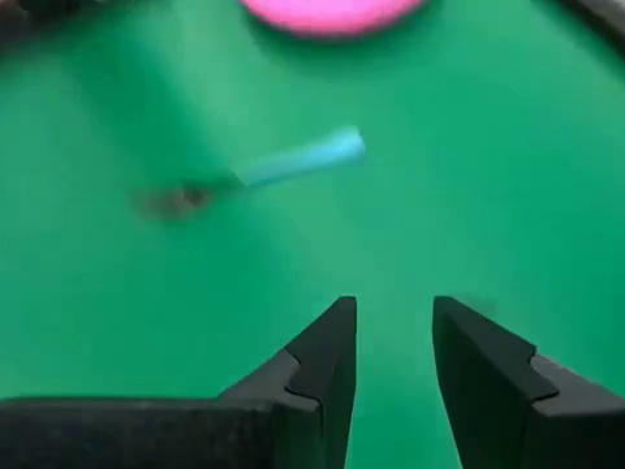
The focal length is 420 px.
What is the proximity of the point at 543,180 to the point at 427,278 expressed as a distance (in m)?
0.11

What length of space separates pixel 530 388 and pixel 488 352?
0.47 inches

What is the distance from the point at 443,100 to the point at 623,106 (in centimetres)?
13.4

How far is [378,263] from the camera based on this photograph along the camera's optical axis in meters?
0.28

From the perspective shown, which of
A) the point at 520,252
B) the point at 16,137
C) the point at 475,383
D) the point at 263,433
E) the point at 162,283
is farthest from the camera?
the point at 16,137

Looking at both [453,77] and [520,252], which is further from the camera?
[453,77]

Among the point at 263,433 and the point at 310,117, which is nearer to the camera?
the point at 263,433

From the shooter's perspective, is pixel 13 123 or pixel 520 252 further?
pixel 13 123

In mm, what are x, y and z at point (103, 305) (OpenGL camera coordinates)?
(-148, -50, -314)

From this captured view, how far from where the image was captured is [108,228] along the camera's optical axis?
0.34 m

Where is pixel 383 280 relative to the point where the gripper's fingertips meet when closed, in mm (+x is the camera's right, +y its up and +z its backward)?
(26, -12, -171)

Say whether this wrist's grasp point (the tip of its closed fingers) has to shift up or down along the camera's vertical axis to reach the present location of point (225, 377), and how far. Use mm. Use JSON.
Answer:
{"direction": "down", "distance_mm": 72}

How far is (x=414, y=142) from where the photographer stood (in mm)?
315

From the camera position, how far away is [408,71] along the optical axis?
34.3cm

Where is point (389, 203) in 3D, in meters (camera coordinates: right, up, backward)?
(0.056, 0.022, -0.300)

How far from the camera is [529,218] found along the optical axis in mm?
274

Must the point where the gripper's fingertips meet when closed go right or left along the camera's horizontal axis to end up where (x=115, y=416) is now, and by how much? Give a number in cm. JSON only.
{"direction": "left", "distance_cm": 3.8}

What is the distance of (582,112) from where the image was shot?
0.973 feet

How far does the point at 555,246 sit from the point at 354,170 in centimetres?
15.0

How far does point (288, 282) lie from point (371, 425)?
0.348 ft

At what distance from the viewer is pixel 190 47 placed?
15.87 inches

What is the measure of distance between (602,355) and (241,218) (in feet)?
0.84

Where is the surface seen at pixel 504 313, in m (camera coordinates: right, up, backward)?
(0.121, -0.050, -0.254)

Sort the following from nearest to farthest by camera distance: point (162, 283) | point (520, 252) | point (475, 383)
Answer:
point (475, 383), point (520, 252), point (162, 283)

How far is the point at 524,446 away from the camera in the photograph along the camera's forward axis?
0.06 metres

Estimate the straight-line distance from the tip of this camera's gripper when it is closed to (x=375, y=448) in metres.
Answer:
0.17

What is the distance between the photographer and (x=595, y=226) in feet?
0.86
